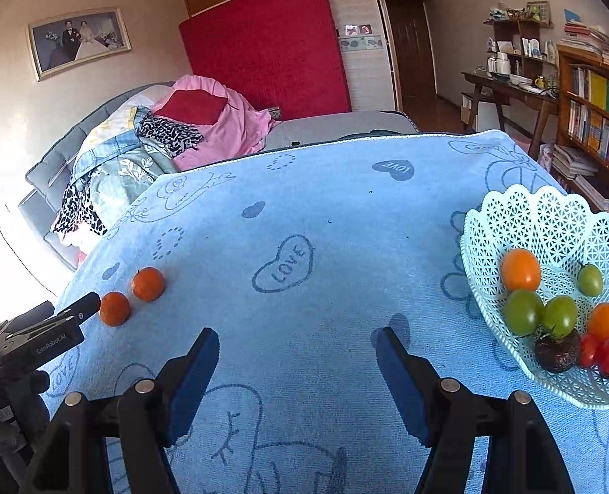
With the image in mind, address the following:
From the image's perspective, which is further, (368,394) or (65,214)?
(65,214)

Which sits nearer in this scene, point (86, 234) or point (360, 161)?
point (360, 161)

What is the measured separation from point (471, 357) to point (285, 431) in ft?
0.461

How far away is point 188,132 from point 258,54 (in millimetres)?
1934

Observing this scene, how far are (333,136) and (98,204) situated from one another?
1.348m

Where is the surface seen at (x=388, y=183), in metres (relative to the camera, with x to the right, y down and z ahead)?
(0.113, -0.087, 0.347)

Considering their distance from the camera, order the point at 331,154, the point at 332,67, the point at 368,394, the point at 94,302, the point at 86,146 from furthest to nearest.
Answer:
the point at 332,67 > the point at 86,146 > the point at 331,154 > the point at 94,302 > the point at 368,394

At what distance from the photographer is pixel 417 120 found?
9.691 ft

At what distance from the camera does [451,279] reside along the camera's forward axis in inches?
8.32

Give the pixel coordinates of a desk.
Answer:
(512,90)

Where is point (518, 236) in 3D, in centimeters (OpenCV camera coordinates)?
(20.6, -1.4, 19.9)

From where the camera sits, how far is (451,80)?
322.5cm

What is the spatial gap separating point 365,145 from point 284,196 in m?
0.218

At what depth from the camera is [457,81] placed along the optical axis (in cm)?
299.7

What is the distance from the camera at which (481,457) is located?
0.100 meters

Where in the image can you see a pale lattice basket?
[561, 221]

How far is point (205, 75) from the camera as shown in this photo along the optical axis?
265.1 cm

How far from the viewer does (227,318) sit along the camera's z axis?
9.05 inches

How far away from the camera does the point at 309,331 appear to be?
20.6 cm
